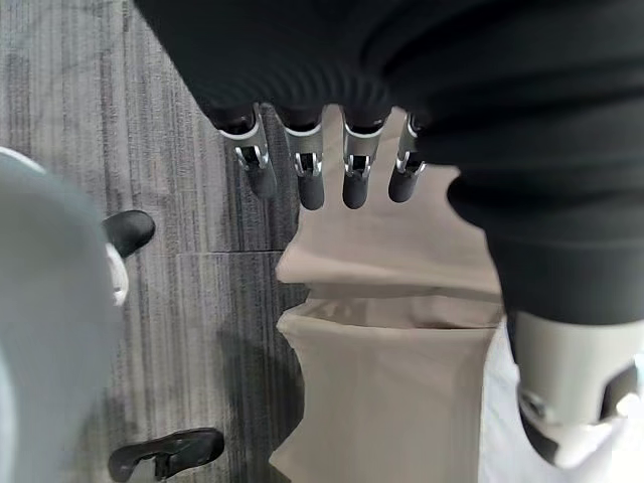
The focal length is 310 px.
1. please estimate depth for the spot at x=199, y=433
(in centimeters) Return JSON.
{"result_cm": 58.9}
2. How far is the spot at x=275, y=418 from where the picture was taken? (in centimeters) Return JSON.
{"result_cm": 72.4}
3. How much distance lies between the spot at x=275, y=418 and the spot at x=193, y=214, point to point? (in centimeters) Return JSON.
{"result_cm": 49.3}
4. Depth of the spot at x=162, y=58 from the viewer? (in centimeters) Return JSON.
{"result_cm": 66.2}
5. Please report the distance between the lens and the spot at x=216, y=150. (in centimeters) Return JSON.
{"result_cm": 69.3}
